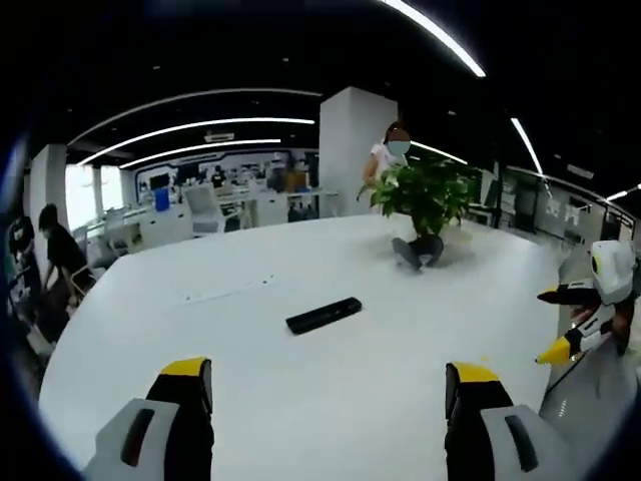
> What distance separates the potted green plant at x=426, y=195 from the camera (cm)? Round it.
57
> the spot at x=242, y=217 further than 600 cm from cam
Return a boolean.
False
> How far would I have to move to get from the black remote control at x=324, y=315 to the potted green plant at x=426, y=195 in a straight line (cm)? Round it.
46
